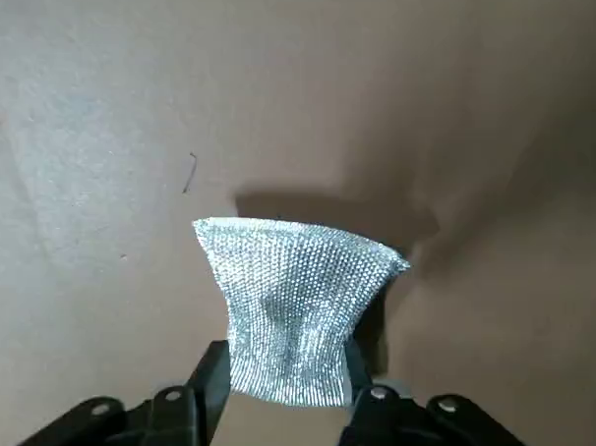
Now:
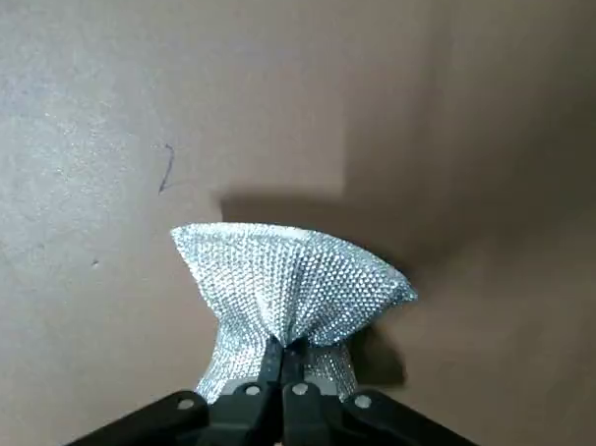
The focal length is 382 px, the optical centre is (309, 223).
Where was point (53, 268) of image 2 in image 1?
[86, 261]
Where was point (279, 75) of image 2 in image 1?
[286, 93]
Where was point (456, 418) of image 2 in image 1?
hidden
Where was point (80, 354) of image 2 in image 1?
[104, 342]
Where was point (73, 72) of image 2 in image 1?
[115, 92]
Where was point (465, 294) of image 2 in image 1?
[446, 280]
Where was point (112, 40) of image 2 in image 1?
[149, 67]
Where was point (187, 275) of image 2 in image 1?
[205, 263]
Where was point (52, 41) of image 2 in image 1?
[100, 68]
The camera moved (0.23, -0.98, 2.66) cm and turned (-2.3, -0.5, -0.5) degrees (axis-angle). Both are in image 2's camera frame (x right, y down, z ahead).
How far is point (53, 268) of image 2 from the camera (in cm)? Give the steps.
Match in image 1: (86, 261)
Lens distortion: small
Corrected for the turn = (86, 261) rotated by (2.3, 0.5, 0.5) degrees = (91, 244)
Disparity in x = 91 - 53 = 38 px
Pixels from centre = 91 - 309 = -218 px
Depth = (focal length · move right - pixels from centre · move ahead) / disparity = (382 · 0.23 - (-218) · 2.66) / 38 = (87.86 - (-579.88)) / 38 = 667.74 / 38 = 17.6 cm
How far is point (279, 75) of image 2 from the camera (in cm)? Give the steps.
Match in image 1: (286, 93)
Lens distortion: small
Corrected for the turn = (286, 93) rotated by (2.3, 0.5, 0.5) degrees = (290, 76)
Disparity in x = 290 - 279 = 11 px
Pixels from centre = 290 - 309 = -19 px
Depth = (focal length · move right - pixels from centre · move ahead) / disparity = (382 · 0.23 - (-19) · 2.66) / 11 = (87.86 - (-50.54)) / 11 = 138.4 / 11 = 12.6 cm
